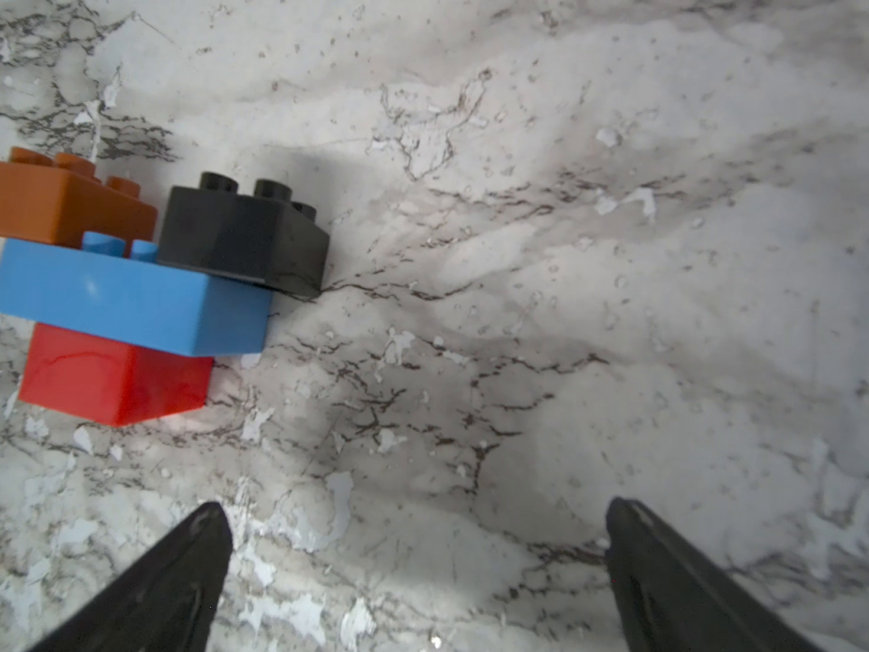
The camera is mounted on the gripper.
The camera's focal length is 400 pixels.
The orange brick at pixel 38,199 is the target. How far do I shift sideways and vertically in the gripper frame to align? Left by 10 cm and up by 6 cm.
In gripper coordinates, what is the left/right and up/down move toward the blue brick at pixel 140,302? Left by 7 cm and up by 4 cm.
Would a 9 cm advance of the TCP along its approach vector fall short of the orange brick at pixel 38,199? No.
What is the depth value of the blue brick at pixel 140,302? 10 cm.
